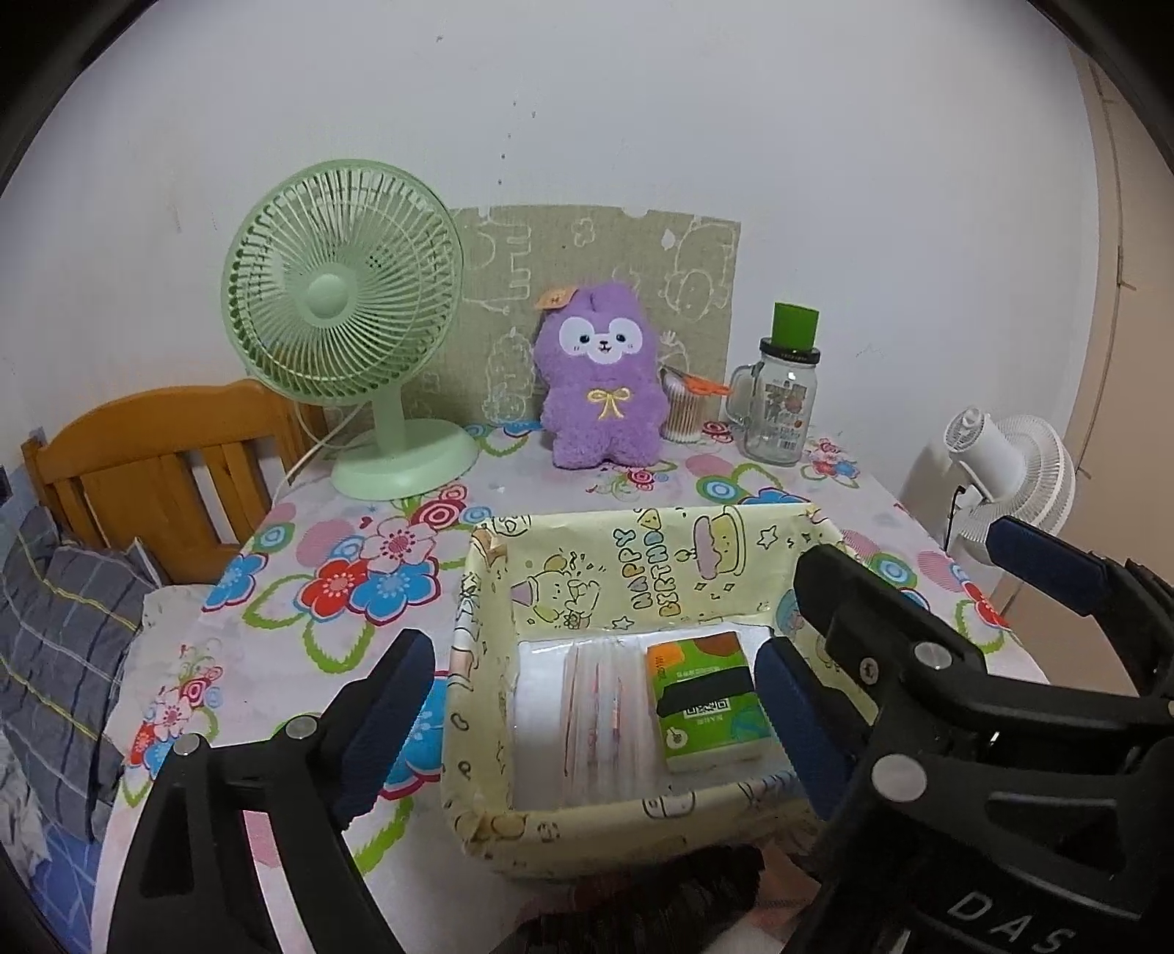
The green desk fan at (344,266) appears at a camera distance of 10.4 inches.
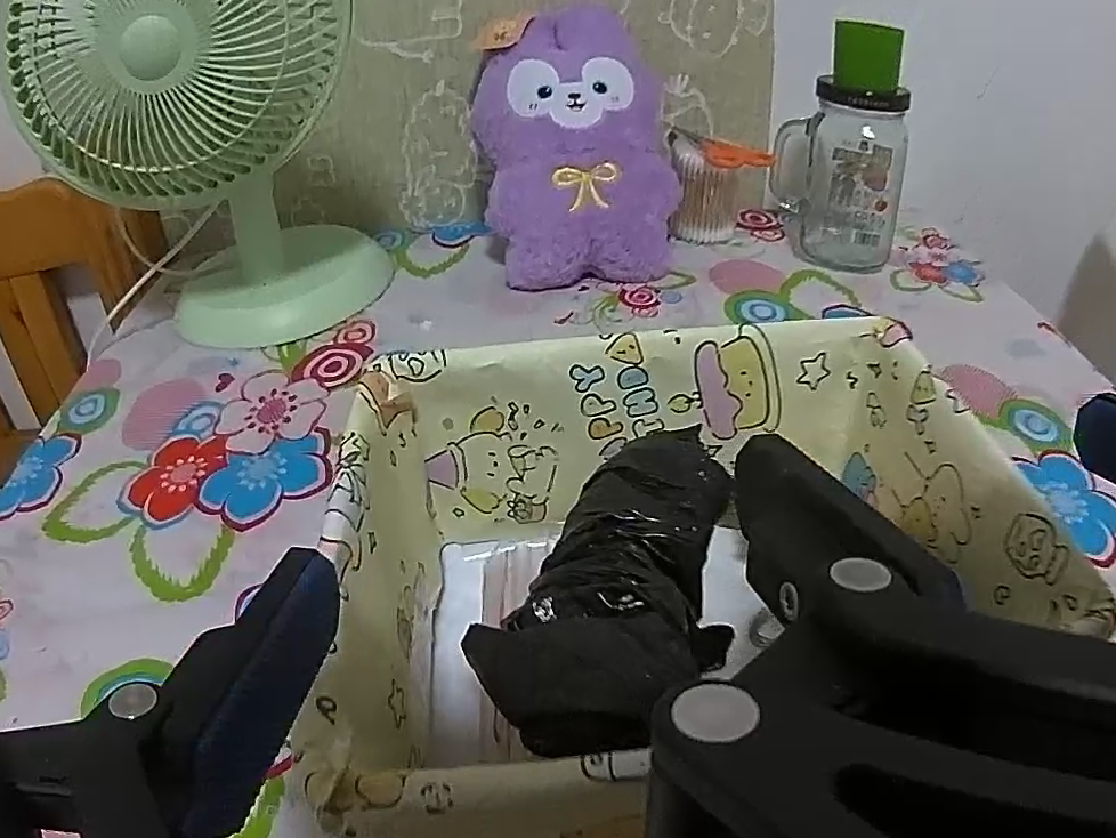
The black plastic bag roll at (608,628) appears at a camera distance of 5.9 inches.
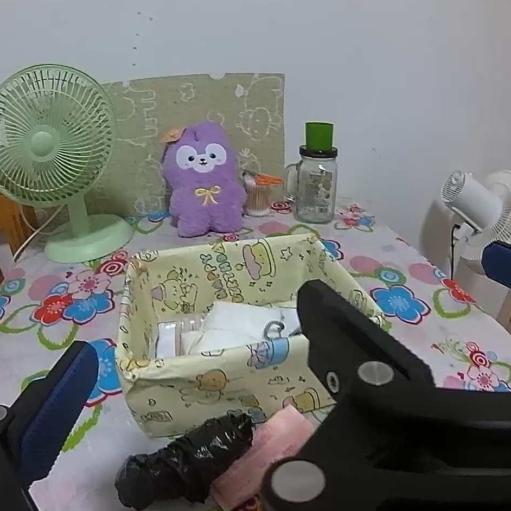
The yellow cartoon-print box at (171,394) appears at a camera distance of 8.4 inches.
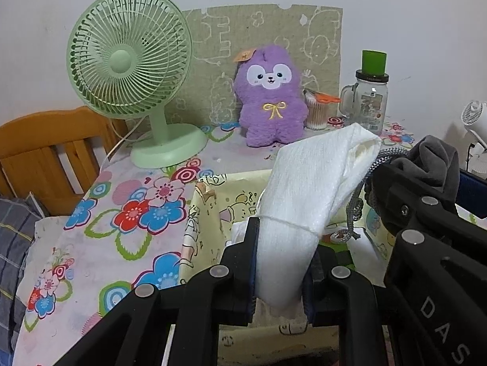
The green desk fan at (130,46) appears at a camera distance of 10.8 inches.
